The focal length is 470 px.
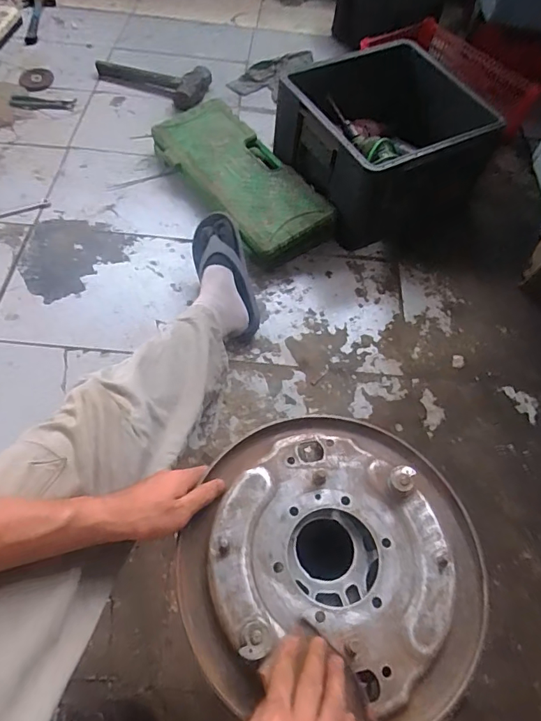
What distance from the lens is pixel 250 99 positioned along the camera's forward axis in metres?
1.316

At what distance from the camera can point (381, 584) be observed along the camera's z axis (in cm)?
45.5

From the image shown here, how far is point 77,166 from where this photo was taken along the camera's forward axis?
1138 mm

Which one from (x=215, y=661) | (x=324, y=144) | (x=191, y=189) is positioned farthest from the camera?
(x=191, y=189)

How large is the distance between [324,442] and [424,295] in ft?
1.903

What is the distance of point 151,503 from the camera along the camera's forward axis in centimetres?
44.8

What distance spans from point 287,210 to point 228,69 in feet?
2.155

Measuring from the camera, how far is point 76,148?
3.809ft

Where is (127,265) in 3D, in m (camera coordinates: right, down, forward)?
(-0.304, -0.202, 0.991)

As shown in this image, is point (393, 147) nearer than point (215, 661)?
No

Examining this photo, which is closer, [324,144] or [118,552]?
[118,552]

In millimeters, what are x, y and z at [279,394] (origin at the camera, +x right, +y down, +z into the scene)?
(17, 62, 852)

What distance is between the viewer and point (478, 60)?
1491mm

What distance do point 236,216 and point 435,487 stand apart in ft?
2.278

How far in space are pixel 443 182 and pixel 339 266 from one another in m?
0.292

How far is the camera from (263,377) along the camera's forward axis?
2.851 ft

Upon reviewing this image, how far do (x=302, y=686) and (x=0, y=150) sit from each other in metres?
1.280

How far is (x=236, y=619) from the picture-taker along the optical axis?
1.386 feet

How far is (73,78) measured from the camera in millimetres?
1292

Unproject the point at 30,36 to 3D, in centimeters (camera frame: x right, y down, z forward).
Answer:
(-70.4, -95.1, 137.0)

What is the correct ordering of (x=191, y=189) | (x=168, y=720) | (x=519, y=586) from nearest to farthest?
(x=168, y=720) < (x=519, y=586) < (x=191, y=189)

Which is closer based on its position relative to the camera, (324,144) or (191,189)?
(324,144)

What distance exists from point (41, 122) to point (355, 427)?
1180 mm
